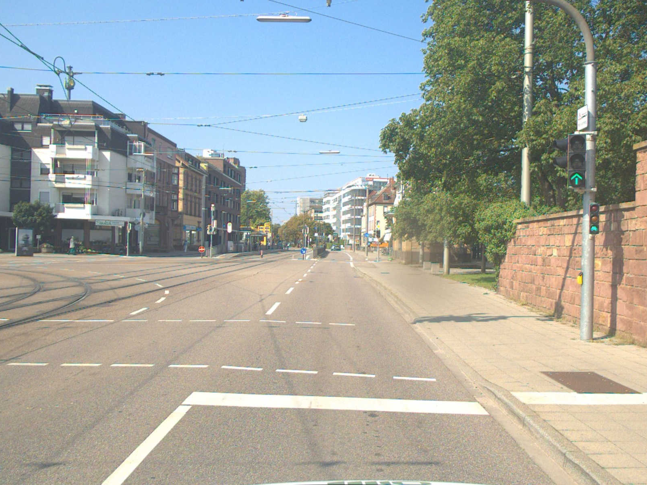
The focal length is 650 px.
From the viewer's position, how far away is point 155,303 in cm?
1690

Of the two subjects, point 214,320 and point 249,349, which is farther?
point 214,320

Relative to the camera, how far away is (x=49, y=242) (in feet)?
219

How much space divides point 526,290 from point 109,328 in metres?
9.84

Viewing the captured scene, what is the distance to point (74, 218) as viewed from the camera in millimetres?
65278

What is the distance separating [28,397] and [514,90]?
684 inches

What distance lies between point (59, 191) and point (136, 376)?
64744 mm

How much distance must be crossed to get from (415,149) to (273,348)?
1577 centimetres

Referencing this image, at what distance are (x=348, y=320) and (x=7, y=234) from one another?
62468 mm

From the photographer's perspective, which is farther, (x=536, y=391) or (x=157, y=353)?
(x=157, y=353)

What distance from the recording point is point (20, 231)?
56.6 meters

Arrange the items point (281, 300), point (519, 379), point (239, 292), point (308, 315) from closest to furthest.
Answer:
point (519, 379), point (308, 315), point (281, 300), point (239, 292)

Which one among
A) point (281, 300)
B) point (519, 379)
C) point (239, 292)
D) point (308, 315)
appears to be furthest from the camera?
point (239, 292)

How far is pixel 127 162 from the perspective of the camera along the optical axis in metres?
72.1

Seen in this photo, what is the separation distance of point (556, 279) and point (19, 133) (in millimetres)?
65146

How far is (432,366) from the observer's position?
8531 millimetres

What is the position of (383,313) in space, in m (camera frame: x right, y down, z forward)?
(1.42, 1.57, 15.21)

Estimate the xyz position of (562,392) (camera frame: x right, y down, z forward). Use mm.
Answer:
(2367, 1415, 6391)

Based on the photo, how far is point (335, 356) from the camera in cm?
900

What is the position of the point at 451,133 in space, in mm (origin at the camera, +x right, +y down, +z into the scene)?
(4274, -3473, 21589)

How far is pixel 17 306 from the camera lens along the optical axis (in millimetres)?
15646

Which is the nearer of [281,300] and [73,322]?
[73,322]

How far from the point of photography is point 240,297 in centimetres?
1860
